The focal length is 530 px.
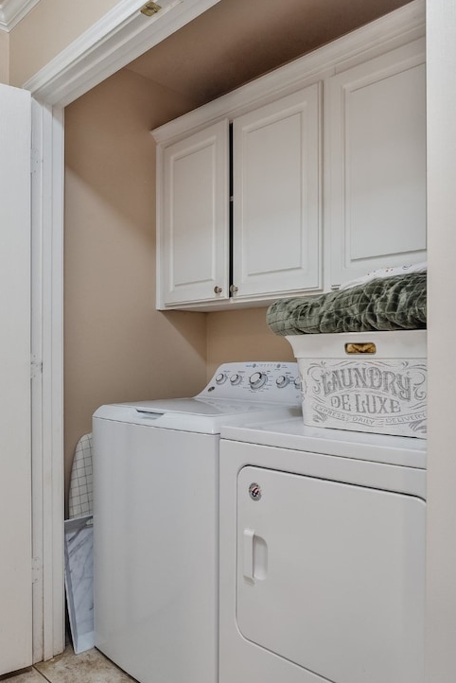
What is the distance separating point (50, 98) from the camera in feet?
6.60

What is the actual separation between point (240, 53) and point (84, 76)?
76 cm

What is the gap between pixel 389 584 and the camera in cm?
114

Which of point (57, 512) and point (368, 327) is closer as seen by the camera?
point (368, 327)

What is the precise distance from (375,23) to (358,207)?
554mm

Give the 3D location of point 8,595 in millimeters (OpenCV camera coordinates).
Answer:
(-776, 897, 1878)

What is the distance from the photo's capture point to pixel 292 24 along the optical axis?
80.2 inches

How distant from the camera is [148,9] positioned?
4.83 feet

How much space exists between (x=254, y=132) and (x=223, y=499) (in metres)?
1.41

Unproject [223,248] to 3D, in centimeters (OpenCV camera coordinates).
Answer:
(-2, -39, 222)

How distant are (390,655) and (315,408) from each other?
604 millimetres

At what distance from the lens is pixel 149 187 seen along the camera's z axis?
2547 millimetres

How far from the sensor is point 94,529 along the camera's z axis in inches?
81.5

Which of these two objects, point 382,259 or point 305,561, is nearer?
point 305,561

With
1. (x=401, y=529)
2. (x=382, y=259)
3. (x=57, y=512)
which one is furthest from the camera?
(x=57, y=512)

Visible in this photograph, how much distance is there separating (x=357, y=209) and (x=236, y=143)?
0.67 meters

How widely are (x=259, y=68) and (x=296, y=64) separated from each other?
0.52 m

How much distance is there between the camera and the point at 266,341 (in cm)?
245

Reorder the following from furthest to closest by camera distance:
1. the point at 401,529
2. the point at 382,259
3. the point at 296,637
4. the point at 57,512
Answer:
the point at 57,512 > the point at 382,259 > the point at 296,637 > the point at 401,529

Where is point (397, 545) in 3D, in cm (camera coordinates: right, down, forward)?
(36, 44, 113)

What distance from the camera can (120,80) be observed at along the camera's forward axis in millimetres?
2452

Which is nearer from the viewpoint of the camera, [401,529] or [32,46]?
[401,529]

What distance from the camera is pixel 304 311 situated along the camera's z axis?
140 centimetres
